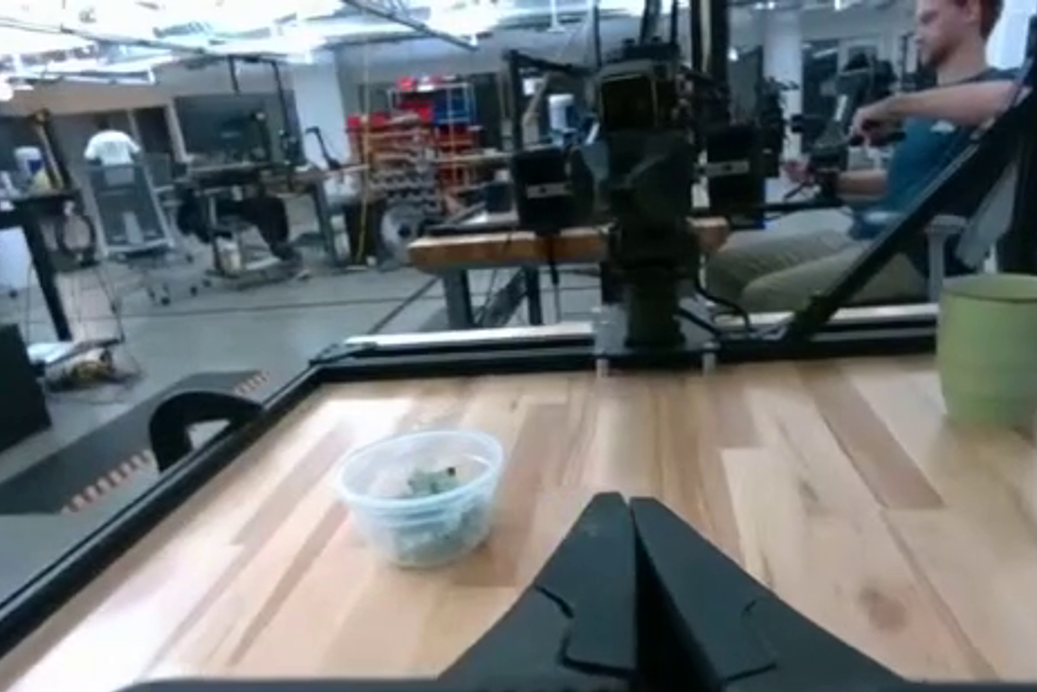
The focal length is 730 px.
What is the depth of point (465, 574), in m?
0.43
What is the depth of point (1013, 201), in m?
0.71
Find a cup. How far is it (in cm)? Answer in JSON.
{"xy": [1004, 322], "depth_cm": 51.0}
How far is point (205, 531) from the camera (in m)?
0.50
